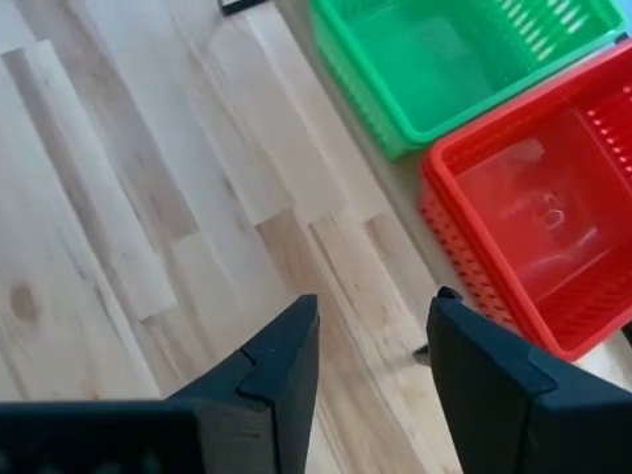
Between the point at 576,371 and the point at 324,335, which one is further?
the point at 324,335

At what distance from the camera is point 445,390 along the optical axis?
0.091 meters

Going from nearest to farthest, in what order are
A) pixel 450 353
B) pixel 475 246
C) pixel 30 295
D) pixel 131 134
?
1. pixel 450 353
2. pixel 475 246
3. pixel 30 295
4. pixel 131 134

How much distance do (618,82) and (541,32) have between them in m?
0.061

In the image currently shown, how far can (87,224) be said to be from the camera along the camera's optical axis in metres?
0.382

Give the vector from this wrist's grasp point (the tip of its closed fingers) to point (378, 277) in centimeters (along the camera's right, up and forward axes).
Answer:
(4.5, -1.9, 29.6)

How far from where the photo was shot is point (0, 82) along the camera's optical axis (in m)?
0.399

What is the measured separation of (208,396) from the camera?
0.059 m

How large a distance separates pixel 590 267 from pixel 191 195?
0.323 meters

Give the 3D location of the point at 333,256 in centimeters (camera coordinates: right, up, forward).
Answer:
(1.7, -1.8, 40.3)

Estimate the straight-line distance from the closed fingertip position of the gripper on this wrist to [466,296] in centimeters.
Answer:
16.2

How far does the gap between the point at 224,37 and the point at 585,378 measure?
45.5 centimetres

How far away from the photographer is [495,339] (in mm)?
78

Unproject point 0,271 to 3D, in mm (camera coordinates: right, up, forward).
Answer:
(-265, -29, 366)

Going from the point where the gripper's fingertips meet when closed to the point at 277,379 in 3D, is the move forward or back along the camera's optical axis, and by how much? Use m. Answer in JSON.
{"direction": "back", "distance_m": 0.045}

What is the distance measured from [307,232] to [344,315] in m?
0.085

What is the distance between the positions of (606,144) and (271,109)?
11.35 inches

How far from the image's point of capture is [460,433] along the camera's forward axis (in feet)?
0.275

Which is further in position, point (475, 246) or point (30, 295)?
point (30, 295)

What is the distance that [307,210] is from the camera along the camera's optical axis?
409 millimetres

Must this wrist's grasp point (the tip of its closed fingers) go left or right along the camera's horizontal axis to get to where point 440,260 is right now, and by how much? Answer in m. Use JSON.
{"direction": "right", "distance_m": 0.060}

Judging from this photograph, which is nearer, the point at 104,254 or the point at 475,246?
the point at 475,246

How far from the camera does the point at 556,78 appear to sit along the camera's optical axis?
0.215 meters

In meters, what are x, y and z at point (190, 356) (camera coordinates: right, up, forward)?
(-0.108, -0.103, 0.370)

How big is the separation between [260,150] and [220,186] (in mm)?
52

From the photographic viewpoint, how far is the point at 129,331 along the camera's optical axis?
36.9 centimetres

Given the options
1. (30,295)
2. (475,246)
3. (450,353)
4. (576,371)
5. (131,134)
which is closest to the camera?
(576,371)
